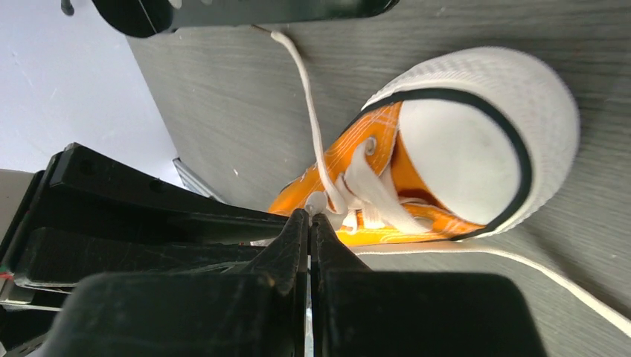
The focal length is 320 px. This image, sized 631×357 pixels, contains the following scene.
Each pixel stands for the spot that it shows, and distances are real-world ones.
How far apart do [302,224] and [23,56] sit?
71.8cm

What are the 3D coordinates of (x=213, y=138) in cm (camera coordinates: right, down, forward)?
(-15.2, -6.0, 47.1)

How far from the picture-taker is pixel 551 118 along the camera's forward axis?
0.10 meters

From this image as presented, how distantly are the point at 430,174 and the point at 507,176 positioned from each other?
0.094ft

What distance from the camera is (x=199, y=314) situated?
31 millimetres

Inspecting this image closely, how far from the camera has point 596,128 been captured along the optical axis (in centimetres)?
12.0

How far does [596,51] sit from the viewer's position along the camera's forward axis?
109 mm

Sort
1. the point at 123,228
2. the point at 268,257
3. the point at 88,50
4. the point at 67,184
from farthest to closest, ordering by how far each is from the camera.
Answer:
the point at 88,50 → the point at 123,228 → the point at 67,184 → the point at 268,257

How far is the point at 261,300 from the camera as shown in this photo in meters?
0.04

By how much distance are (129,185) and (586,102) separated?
0.20 m

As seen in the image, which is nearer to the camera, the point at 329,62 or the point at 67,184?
the point at 67,184

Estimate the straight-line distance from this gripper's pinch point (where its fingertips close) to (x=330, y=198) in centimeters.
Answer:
2.6

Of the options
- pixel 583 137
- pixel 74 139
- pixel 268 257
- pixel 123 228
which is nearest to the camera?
pixel 268 257

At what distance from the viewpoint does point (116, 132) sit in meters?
0.70

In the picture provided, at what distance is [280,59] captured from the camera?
251 mm

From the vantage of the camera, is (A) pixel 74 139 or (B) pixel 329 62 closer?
(B) pixel 329 62

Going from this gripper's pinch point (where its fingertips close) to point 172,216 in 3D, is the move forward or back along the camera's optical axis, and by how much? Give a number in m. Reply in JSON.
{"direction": "forward", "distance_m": 0.023}

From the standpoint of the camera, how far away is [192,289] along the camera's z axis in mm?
33

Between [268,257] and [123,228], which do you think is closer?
[268,257]

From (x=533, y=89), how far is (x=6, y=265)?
20.8 centimetres

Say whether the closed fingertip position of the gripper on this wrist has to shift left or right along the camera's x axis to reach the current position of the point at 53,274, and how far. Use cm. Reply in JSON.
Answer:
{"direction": "left", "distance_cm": 10.4}

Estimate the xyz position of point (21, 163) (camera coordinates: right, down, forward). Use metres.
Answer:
(-0.572, -0.030, 0.615)

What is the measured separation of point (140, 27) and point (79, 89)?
1.511 feet

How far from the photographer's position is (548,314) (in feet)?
0.58

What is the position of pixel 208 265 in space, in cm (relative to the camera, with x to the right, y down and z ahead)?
(-5.6, 4.4, 16.4)

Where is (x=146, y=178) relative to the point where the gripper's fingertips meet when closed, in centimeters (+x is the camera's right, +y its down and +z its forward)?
(-8.7, -1.7, 2.0)
